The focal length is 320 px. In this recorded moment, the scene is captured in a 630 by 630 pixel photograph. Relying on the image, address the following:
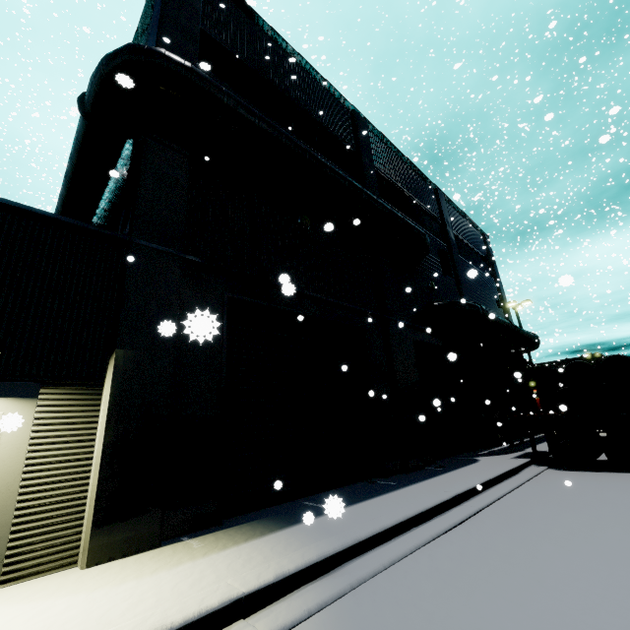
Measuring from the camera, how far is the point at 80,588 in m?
3.52

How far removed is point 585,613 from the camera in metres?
2.87

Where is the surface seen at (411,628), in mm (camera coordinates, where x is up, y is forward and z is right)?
(-2823, 2836, 873)

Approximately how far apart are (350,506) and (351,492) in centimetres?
130

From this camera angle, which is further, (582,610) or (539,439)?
(539,439)

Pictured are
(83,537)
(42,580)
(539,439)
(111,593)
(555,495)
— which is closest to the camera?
(111,593)

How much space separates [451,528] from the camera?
207 inches

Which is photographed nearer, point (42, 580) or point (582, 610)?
point (582, 610)

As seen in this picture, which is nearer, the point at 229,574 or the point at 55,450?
the point at 229,574

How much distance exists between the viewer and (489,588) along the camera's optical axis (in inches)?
134

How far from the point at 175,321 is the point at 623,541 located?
24.9 ft

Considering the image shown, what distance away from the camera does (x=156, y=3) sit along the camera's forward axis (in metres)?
8.67

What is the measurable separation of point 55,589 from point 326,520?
11.9 ft

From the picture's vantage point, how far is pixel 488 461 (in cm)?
1052

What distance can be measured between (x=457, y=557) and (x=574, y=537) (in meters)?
1.90

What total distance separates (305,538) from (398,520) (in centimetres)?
153

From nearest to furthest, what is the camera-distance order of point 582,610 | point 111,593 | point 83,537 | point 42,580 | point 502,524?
point 582,610 → point 111,593 → point 42,580 → point 83,537 → point 502,524

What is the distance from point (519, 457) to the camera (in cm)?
1091

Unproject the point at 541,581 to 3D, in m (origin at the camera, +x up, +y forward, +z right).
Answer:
(-2.92, 3.46, 2.49)

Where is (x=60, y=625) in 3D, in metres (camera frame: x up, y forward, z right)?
(-2.78, 2.82, -2.28)

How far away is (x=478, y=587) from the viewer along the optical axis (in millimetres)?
3434

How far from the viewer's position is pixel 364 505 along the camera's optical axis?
611 centimetres

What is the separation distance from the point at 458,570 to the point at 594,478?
6987mm
